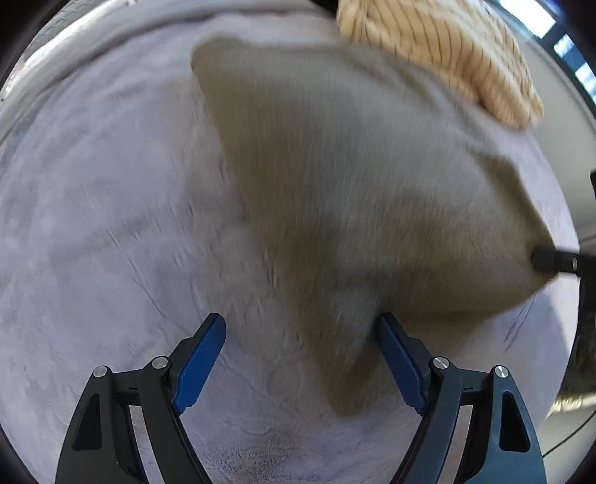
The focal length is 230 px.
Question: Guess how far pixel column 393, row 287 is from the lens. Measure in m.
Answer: 0.132 m

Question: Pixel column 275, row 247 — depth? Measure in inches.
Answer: 5.0 in

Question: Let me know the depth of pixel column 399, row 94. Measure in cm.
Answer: 17.3 cm

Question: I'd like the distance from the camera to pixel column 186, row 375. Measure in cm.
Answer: 6.4 cm

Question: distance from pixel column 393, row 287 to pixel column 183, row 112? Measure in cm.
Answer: 19.8 cm

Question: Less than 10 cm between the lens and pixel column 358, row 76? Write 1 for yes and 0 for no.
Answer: 0

